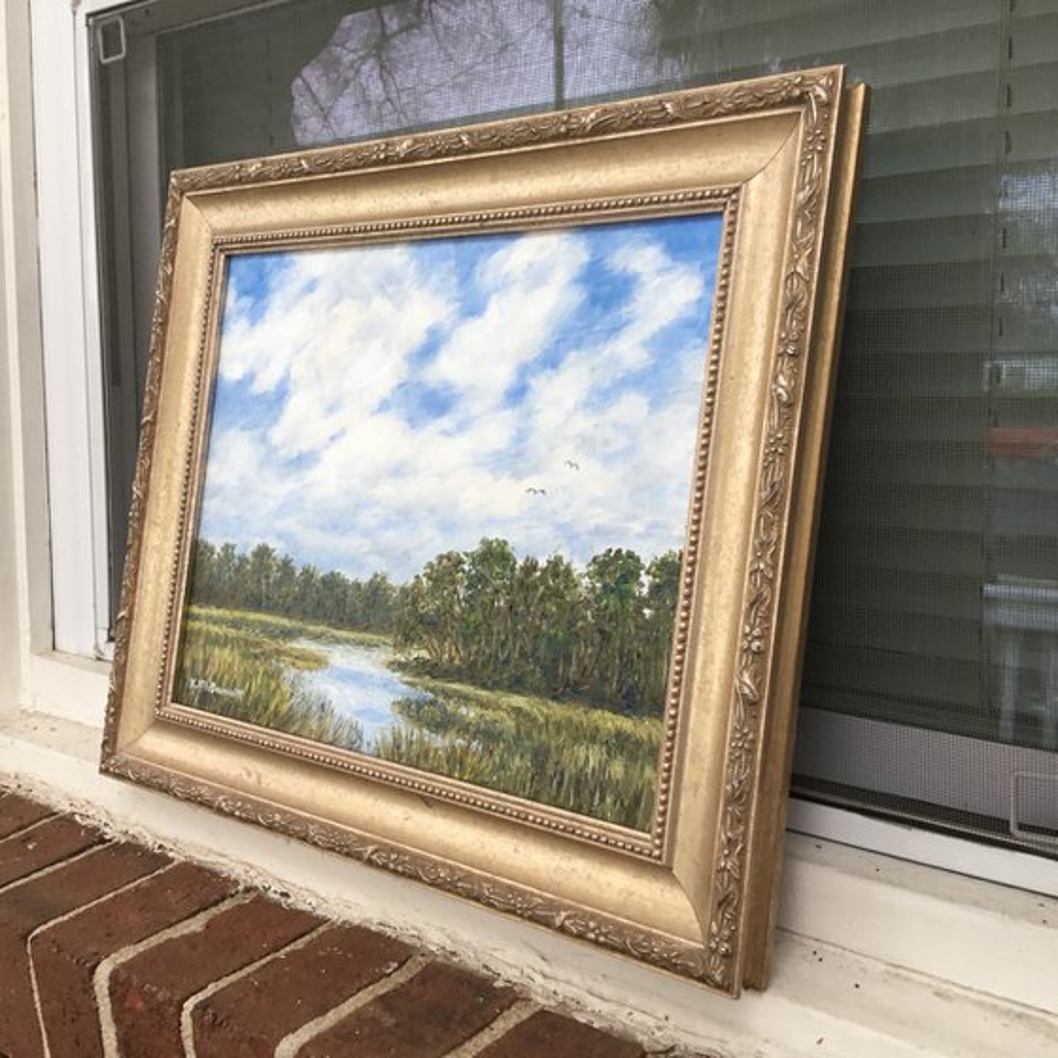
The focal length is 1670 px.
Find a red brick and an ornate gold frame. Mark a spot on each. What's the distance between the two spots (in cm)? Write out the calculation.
Red brick: pixel (416, 1017), depth ≈ 76.3 cm
Ornate gold frame: pixel (730, 507), depth ≈ 70.5 cm
Offset across the image ≈ 26.9 cm
Depth offset = 76.3 - 70.5 = 5.8 cm
Total distance = √(offset across the image² + depth offset²) = √(26.9² + 5.8²) = 27.5 cm
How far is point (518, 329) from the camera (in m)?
0.772
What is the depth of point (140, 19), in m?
1.006
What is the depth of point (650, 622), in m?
0.727
